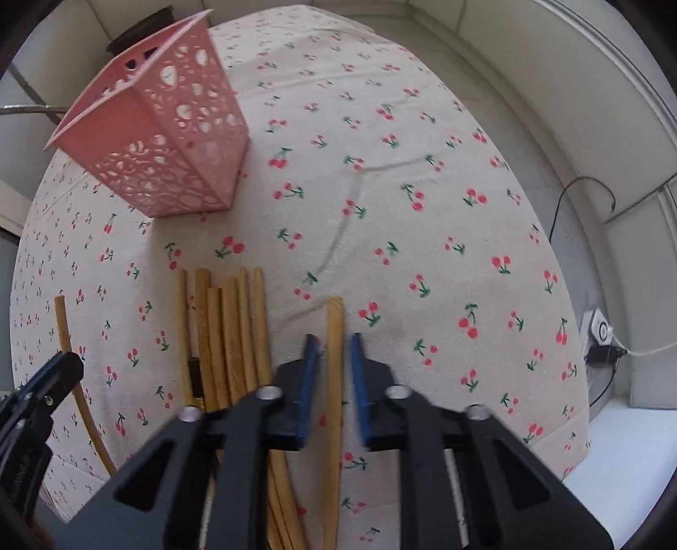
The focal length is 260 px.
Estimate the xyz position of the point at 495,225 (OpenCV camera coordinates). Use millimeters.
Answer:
(101, -34, 138)

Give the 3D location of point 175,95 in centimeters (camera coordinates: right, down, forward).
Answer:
(-6.6, -7.7, 7.3)

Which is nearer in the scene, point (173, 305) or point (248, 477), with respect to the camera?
point (248, 477)

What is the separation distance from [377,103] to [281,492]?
265mm

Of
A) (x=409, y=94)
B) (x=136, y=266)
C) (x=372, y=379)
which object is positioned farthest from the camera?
(x=409, y=94)

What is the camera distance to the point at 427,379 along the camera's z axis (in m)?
0.120

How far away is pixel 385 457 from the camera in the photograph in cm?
11.0

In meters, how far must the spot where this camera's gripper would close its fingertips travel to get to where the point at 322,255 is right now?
0.051

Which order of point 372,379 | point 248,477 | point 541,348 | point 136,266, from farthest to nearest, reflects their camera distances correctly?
point 136,266
point 541,348
point 372,379
point 248,477

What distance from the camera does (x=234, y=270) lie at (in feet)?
0.449

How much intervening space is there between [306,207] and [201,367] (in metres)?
0.106

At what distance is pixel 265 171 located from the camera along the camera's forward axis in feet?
0.498

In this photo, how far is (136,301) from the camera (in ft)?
0.443

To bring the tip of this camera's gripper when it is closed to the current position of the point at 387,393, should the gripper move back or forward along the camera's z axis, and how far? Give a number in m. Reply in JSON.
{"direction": "back", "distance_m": 0.051}

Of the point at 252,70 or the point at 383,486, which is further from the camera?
the point at 252,70

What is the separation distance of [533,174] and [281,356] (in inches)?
26.12

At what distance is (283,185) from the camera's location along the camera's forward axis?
0.148 meters

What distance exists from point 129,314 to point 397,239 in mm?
176

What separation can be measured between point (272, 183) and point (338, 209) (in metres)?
0.045

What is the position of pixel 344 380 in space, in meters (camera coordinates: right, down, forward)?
(0.005, 0.050, 0.122)

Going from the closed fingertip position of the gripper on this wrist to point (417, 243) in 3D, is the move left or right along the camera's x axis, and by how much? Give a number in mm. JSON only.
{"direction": "right", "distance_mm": 45}

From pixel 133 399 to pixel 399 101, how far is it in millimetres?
288

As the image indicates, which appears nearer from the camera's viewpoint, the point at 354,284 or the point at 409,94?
the point at 354,284

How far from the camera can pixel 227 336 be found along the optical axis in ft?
0.401

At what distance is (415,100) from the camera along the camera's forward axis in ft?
0.545

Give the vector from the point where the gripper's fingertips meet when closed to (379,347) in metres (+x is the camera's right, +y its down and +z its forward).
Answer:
(0.022, -0.003, -0.004)

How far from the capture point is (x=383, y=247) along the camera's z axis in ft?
0.449
